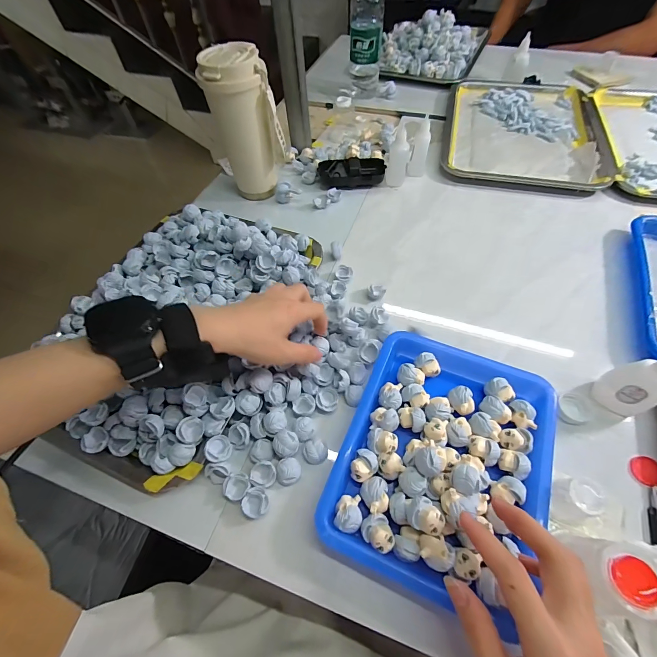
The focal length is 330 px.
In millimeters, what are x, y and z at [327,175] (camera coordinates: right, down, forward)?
(-1, -258, 552)

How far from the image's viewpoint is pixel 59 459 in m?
0.33

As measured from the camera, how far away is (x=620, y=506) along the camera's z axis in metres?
0.28

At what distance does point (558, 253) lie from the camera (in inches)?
17.97

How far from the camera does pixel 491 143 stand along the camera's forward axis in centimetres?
58.2

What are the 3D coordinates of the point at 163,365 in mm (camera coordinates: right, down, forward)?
(-115, 26, 227)

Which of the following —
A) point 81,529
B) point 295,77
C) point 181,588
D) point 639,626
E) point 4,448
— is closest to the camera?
point 4,448

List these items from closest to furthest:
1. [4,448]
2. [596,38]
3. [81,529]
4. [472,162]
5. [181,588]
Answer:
[4,448]
[181,588]
[472,162]
[81,529]
[596,38]

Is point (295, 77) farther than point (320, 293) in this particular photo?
Yes

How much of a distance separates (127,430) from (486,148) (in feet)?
2.25

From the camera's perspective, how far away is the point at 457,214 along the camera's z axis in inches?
19.87

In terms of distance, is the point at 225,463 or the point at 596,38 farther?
the point at 596,38

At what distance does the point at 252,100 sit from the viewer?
43.0 cm

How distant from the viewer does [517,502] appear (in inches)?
10.97

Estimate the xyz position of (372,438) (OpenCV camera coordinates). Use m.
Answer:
(0.041, 0.104, 0.308)

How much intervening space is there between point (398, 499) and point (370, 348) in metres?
0.15

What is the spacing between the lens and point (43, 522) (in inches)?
26.70

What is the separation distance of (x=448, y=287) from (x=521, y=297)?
90 mm

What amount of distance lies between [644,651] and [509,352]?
0.817 feet

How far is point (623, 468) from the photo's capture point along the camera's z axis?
30.5 cm

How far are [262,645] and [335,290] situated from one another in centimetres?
37.4

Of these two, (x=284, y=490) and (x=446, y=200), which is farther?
(x=446, y=200)

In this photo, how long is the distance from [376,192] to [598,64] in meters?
0.62
